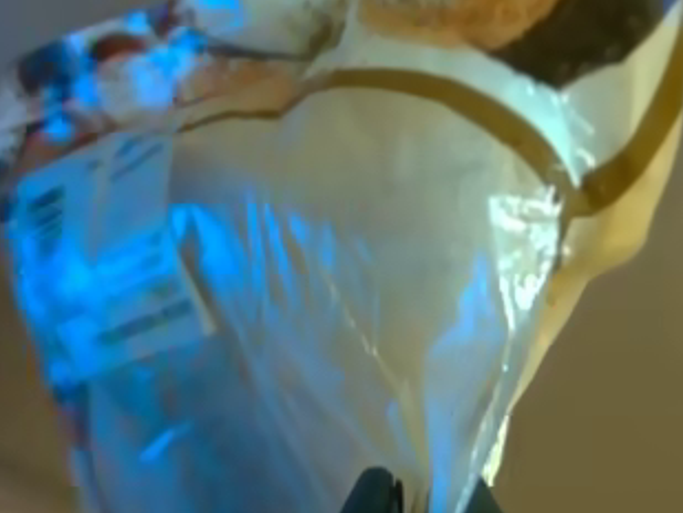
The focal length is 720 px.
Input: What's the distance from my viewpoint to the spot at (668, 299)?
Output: That's 0.284 m.
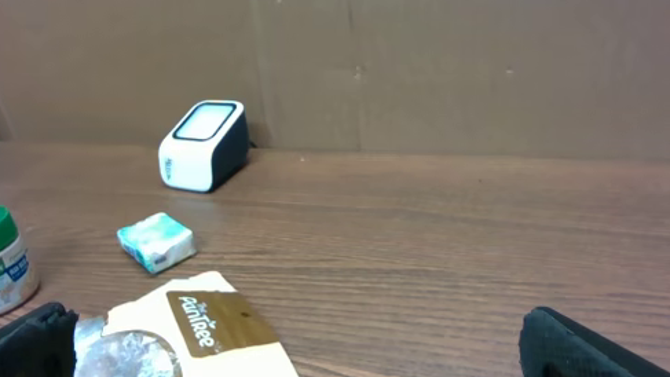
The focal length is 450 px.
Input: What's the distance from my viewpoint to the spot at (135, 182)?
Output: That's 0.630 m.
